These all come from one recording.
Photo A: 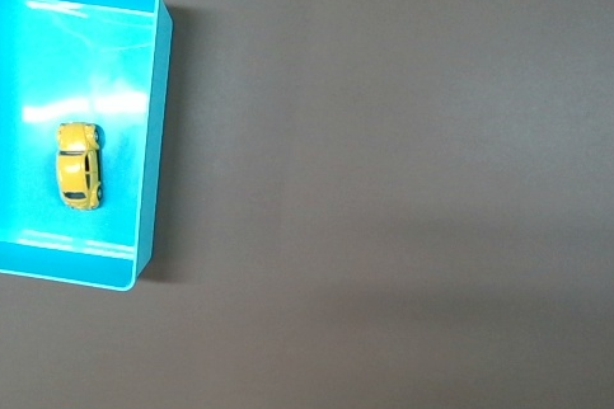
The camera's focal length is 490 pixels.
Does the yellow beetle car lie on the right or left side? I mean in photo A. Left.
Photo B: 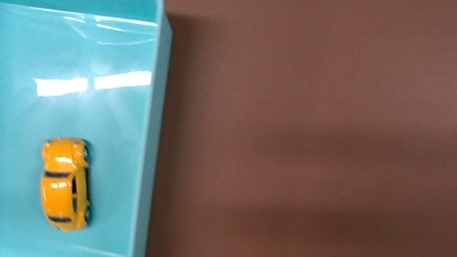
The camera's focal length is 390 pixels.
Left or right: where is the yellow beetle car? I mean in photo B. Left.
